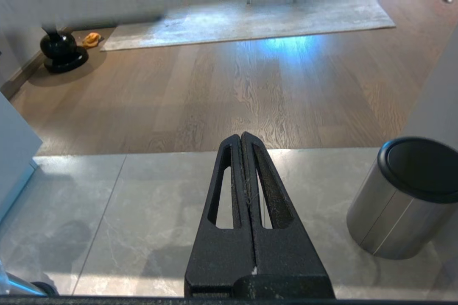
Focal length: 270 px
End to end, the steel cylinder spans about 35.4 centimetres.
Side to side, the width of the steel cylinder is about 23.3 centimetres.
The depth of the steel cylinder is 60.7 centimetres.
